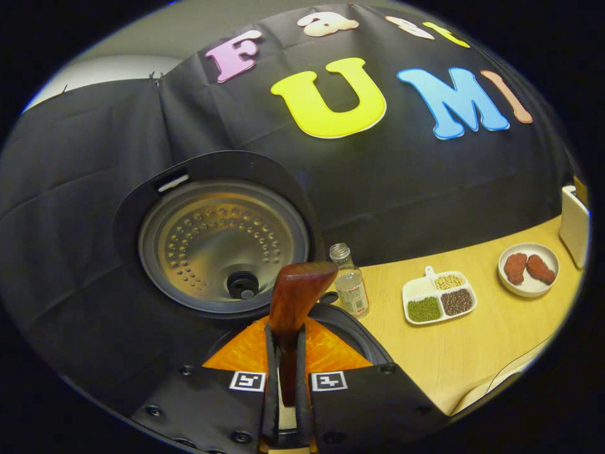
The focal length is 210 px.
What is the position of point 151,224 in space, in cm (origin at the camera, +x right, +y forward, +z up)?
(-15.1, 16.4, 0.3)

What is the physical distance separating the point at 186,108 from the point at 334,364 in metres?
0.997

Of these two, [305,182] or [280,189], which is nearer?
[280,189]

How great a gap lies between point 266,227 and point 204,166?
0.100 meters

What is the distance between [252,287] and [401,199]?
547mm

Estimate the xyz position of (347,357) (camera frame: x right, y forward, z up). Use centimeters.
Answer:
(2.5, 8.3, -7.6)

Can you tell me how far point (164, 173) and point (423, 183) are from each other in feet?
2.145

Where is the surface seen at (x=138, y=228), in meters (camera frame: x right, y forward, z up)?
(-0.164, 0.157, -0.001)

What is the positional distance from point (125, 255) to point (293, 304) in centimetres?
19.3

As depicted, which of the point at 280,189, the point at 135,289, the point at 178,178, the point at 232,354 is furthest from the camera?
the point at 135,289

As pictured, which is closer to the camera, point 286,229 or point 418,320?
point 286,229

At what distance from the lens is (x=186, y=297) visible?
208 millimetres

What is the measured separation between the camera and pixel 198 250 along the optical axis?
208mm

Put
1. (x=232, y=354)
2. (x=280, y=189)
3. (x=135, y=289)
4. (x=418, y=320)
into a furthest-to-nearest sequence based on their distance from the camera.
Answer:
(x=135, y=289) → (x=418, y=320) → (x=280, y=189) → (x=232, y=354)

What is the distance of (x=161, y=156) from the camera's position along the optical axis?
0.656 meters

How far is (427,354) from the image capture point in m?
0.233

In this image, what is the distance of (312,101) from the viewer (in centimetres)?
53.6

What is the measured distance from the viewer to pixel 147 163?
628mm

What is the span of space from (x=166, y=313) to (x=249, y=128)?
0.828 m

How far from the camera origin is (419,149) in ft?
1.705

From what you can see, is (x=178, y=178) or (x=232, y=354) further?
(x=178, y=178)

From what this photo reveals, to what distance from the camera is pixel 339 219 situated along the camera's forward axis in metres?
0.665

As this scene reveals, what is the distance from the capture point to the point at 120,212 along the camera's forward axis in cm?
13.5
